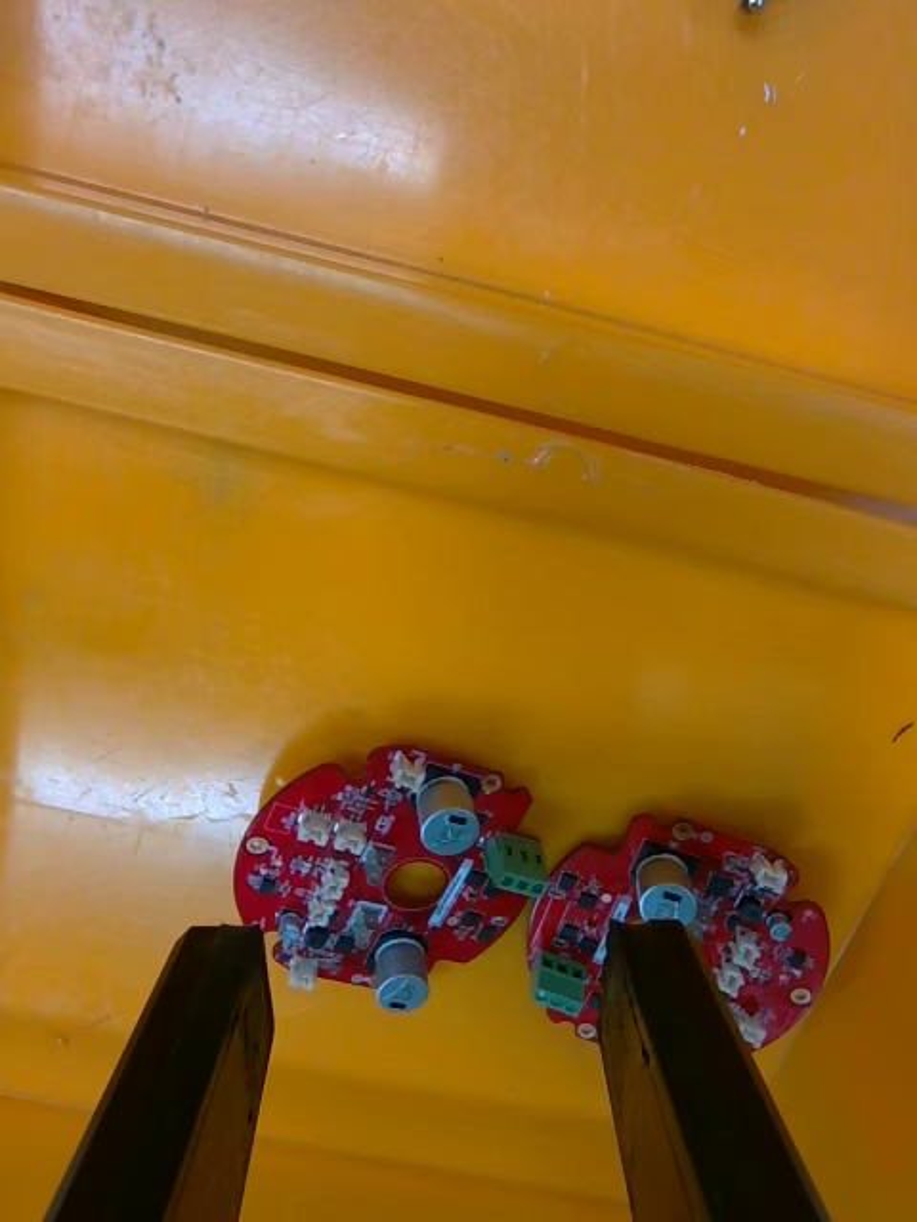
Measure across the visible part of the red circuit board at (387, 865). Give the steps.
True size ≈ 7.4 cm
Edges: (237, 857), (485, 871)
Size in the image = √((485 − 237)² + (871 − 857)²) = 248 px
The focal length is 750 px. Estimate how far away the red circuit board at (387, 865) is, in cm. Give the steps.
Depth = focal length × true size / size in the image = 750 × 7.4 / 248 = 22.4 cm
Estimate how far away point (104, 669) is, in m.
0.213
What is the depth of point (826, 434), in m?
0.125
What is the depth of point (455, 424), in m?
0.126
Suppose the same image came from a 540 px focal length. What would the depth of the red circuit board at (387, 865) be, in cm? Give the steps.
Depth = focal length × true size / size in the image = 540 × 7.4 / 248 = 16.1 cm
